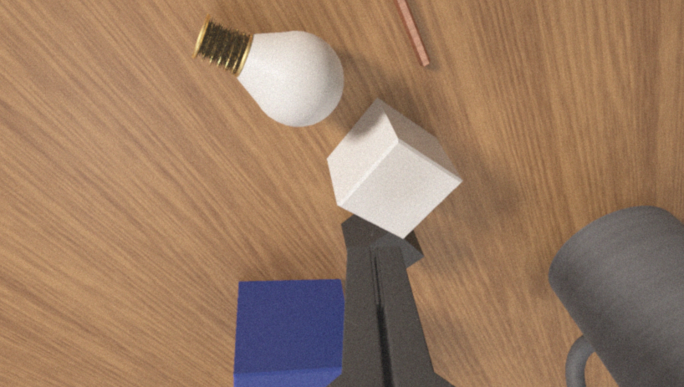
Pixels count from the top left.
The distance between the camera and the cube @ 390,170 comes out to 14.3 cm.
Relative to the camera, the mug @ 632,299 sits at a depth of 19.0 cm.
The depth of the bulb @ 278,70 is 12.3 cm.
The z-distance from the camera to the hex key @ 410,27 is 14.4 cm.
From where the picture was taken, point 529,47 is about 15.8 cm away.
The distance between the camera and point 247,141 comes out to 16.4 cm.
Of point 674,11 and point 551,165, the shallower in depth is point 674,11.
